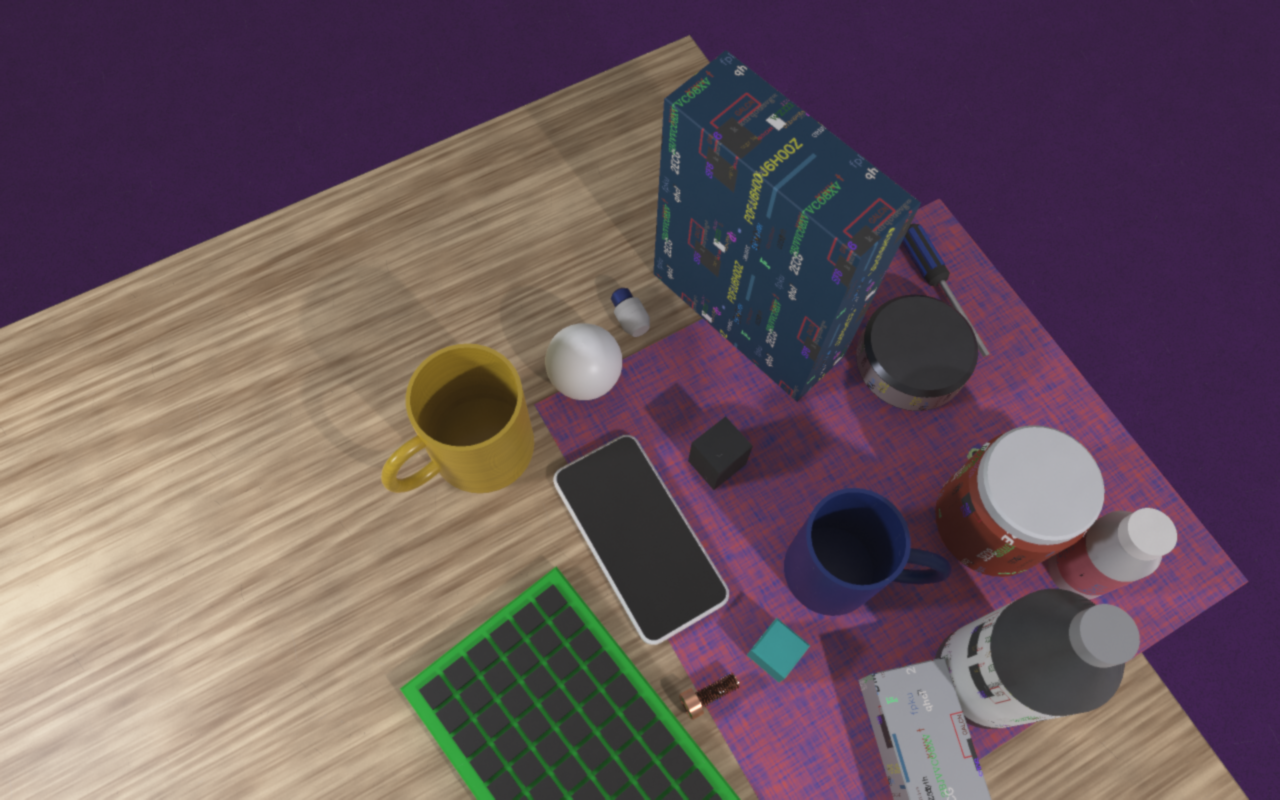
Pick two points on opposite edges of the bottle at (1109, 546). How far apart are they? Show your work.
Real size ≈ 4.3 cm
Edge pixels: (1097, 520), (1128, 583)
Size in the image = sqrt((1128 - 1097)^2 + (583 - 520)^2) = 70 px
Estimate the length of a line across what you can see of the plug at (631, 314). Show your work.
Real size ≈ 4.2 cm
Edge pixels: (617, 289), (642, 334)
Size in the image = sqrt((642 - 617)^2 + (334 - 289)^2) = 51 px
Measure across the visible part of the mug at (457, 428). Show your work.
Real size ≈ 10.3 cm
Edge pixels: (457, 487), (458, 344)
Size in the image = sqrt((458 - 457)^2 + (487 - 344)^2) = 143 px
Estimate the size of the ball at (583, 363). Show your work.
Real size ≈ 5.5 cm
Edge pixels: (583, 323), (583, 399)
Size in the image = 399 - 323 = 76 px
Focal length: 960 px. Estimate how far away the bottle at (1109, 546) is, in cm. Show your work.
Distance from the camera = focal length * real size / size in the image = 960 * 4.3 / 70 = 59.0 cm
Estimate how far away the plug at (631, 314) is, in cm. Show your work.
Distance from the camera = focal length * real size / size in the image = 960 * 4.2 / 51 = 79.1 cm
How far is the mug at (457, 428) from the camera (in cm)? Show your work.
Distance from the camera = focal length * real size / size in the image = 960 * 10.3 / 143 = 69.1 cm
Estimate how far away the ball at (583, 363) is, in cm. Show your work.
Distance from the camera = focal length * real size / size in the image = 960 * 5.5 / 76 = 69.5 cm
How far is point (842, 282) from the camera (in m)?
0.568
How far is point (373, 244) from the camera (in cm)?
77.9
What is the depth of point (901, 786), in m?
0.603
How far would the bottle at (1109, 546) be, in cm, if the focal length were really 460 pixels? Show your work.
Distance from the camera = focal length * real size / size in the image = 460 * 4.3 / 70 = 28.3 cm
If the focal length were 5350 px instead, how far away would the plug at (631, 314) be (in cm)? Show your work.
Distance from the camera = focal length * real size / size in the image = 5350 * 4.2 / 51 = 440.6 cm
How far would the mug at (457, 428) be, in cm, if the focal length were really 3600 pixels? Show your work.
Distance from the camera = focal length * real size / size in the image = 3600 * 10.3 / 143 = 259.3 cm
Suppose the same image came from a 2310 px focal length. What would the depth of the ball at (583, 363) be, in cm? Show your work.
Distance from the camera = focal length * real size / size in the image = 2310 * 5.5 / 76 = 167.2 cm
